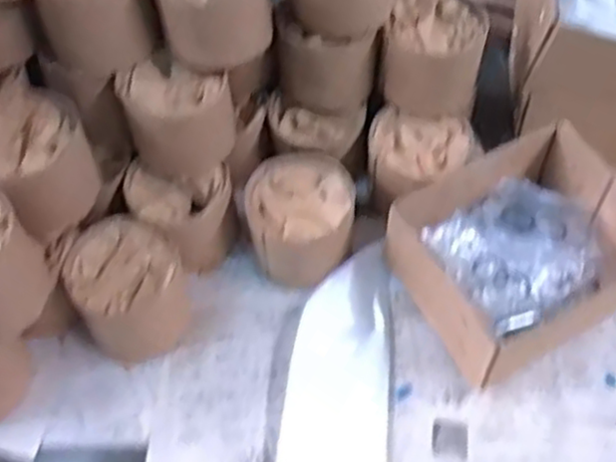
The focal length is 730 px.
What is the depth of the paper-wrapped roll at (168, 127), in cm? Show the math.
Opposite edges: (126, 119), (237, 119)
Real size ~ 10.0 cm
Size in pixels = 237 - 126 = 111 px
Depth = focal length * real size / size in pixels = 730 * 10.0 / 111 = 65.8 cm
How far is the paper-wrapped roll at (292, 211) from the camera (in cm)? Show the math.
Opposite edges: (298, 152), (298, 288)
Real size ~ 12.3 cm
Size in pixels = 288 - 152 = 136 px
Depth = focal length * real size / size in pixels = 730 * 12.3 / 136 = 66.0 cm
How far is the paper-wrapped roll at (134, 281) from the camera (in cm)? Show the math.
Opposite edges: (95, 223), (161, 356)
Real size ~ 12.9 cm
Size in pixels = sqrt((161 - 95)**2 + (356 - 223)**2) = 148 px
Depth = focal length * real size / size in pixels = 730 * 12.9 / 148 = 63.6 cm
